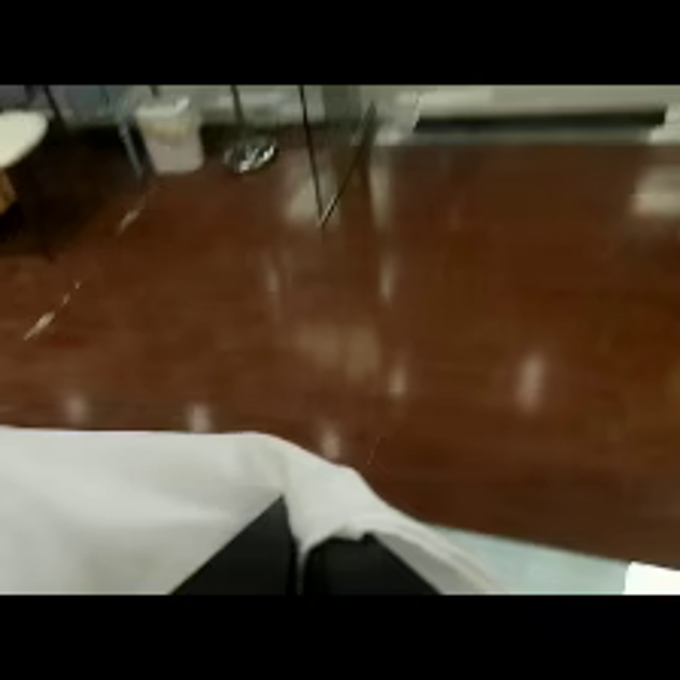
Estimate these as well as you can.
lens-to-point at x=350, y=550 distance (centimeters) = 15.3
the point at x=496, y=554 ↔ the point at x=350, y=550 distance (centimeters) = 63.7
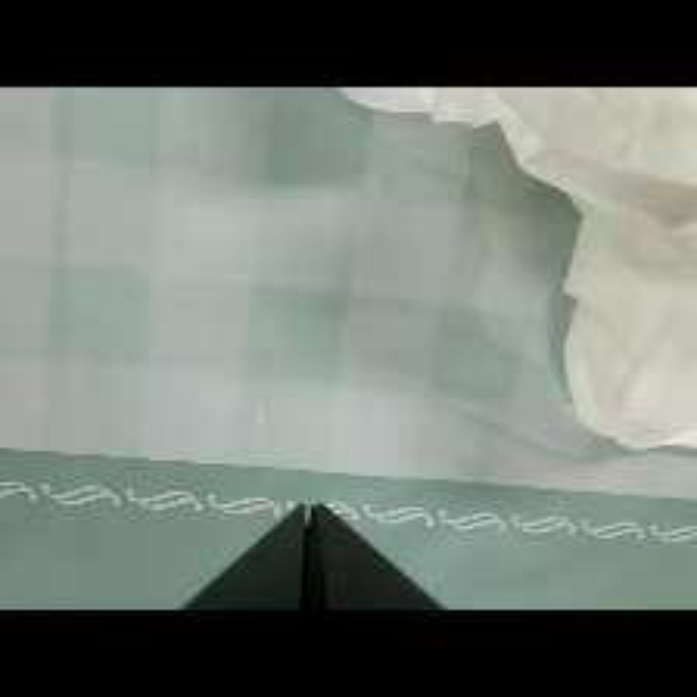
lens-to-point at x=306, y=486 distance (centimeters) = 33.8
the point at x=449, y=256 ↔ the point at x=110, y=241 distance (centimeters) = 14.5
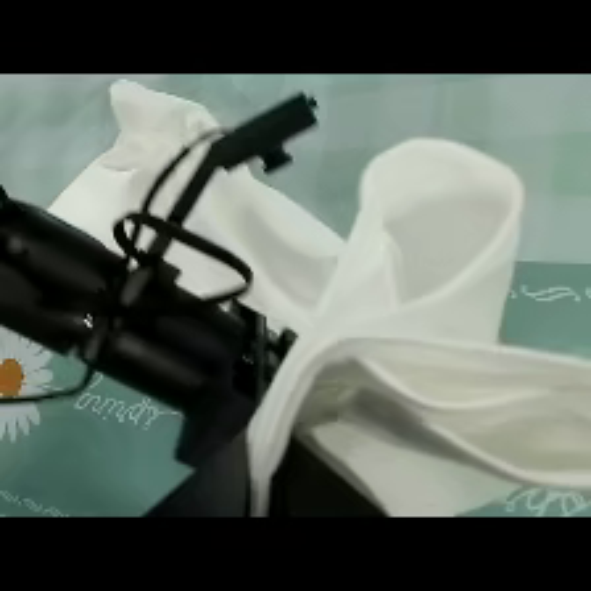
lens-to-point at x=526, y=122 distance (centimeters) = 38.5
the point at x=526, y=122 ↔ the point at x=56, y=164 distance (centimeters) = 43.4
